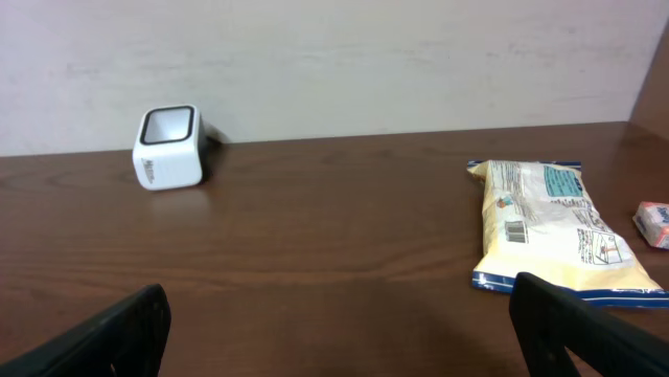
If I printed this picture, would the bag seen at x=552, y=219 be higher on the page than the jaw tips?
Yes.
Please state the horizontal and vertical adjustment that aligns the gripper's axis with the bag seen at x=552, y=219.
The gripper should go 20.9 centimetres right and 9.0 centimetres down.
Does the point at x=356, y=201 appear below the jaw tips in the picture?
No.
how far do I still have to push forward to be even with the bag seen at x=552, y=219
20.9 centimetres forward.
